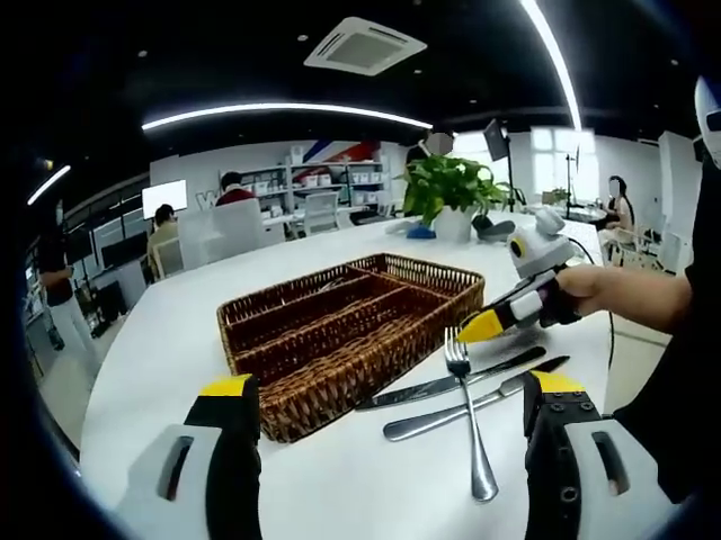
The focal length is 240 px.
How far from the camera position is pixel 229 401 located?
0.072 m

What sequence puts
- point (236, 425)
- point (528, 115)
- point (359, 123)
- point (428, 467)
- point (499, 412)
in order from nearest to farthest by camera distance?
point (236, 425)
point (428, 467)
point (499, 412)
point (528, 115)
point (359, 123)

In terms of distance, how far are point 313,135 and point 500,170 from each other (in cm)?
365.2

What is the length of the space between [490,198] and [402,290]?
559 millimetres

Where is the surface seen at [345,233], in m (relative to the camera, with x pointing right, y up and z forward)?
(-0.180, 0.206, 1.107)

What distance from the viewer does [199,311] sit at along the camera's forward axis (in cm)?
40.3

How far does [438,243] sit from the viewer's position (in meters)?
0.769

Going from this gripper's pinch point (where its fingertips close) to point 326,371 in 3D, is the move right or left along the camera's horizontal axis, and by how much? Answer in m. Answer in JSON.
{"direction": "left", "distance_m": 0.059}

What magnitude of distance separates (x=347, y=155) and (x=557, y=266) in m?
5.205

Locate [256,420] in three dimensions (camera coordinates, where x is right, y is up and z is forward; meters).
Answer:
(-0.056, -0.063, 0.079)

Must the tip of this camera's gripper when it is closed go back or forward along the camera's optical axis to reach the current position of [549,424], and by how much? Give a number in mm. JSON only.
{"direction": "back", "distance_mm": 69}

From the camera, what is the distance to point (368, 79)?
243.0 cm

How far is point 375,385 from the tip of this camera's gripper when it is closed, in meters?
0.099

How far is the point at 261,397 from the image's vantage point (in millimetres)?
196

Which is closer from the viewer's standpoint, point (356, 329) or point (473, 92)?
point (356, 329)

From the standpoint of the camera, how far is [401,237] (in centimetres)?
89.6

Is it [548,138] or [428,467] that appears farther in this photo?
[548,138]

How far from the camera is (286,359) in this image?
9.05 inches

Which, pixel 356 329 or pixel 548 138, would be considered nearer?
pixel 356 329

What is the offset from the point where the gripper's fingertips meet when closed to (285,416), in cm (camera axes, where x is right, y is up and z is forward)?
(-7.2, -5.6, 2.2)

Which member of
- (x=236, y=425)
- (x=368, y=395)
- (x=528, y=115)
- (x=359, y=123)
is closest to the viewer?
(x=236, y=425)

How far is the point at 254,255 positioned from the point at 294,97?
321.9 cm

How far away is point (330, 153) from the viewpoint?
439.8 centimetres

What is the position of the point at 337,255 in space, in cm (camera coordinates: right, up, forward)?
(-14.0, 6.4, 71.3)

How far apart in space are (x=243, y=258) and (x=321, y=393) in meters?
0.877

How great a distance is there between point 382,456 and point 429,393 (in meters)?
0.079

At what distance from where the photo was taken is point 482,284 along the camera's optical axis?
32.5 cm
